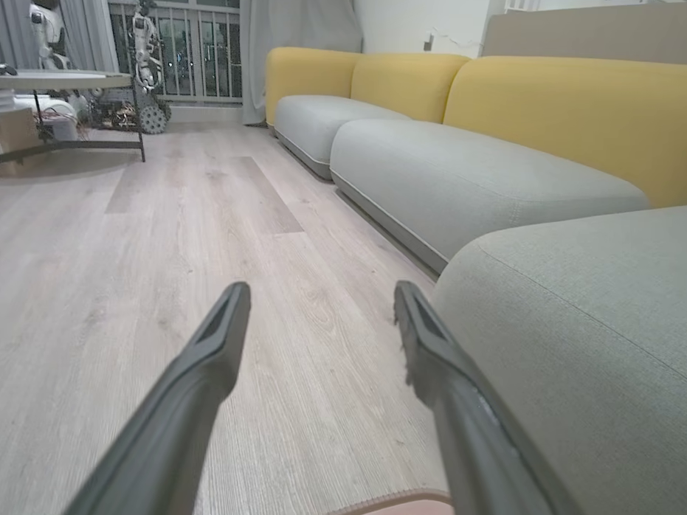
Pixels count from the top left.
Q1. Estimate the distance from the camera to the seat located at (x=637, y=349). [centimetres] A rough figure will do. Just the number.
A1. 39

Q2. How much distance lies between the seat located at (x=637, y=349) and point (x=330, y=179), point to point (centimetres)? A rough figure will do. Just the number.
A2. 168

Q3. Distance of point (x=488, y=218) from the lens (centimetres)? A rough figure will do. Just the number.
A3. 89

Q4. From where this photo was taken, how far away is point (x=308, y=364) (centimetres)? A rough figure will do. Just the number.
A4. 78

